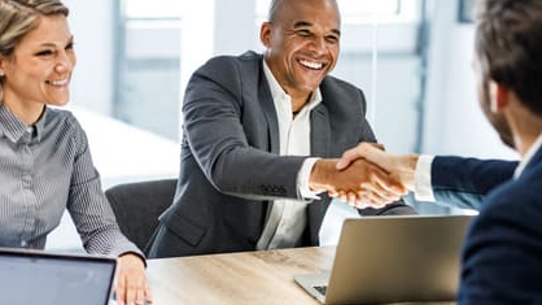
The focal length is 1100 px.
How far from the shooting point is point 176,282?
2595 millimetres

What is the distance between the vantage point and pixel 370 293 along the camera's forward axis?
245cm

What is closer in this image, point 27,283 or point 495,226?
point 495,226

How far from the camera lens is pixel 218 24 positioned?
455cm

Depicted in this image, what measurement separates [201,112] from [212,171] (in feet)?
0.65

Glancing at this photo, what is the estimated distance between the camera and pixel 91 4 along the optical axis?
472cm

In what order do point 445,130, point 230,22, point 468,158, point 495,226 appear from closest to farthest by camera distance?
point 495,226
point 468,158
point 230,22
point 445,130

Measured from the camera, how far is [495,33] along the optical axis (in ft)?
5.52

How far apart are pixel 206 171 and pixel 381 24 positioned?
4.69m

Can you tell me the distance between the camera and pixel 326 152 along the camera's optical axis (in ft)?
10.5

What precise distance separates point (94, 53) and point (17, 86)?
2.15 meters

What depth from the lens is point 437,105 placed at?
7.90m

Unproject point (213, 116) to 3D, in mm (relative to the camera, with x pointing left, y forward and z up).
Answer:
(159, 3041, 100)

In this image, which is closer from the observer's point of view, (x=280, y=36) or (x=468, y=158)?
(x=468, y=158)

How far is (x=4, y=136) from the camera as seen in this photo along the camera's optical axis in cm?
261

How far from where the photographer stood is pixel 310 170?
2.84 meters

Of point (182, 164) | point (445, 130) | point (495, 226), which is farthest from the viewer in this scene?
point (445, 130)

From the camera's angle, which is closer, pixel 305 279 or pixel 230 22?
pixel 305 279

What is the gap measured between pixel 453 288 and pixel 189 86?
104cm

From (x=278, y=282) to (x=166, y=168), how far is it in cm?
230

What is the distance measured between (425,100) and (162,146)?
129 inches

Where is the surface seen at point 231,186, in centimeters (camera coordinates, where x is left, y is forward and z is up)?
(10, 291, -9)

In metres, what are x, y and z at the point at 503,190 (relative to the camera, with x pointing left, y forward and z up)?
(-0.35, 1.63, -0.06)
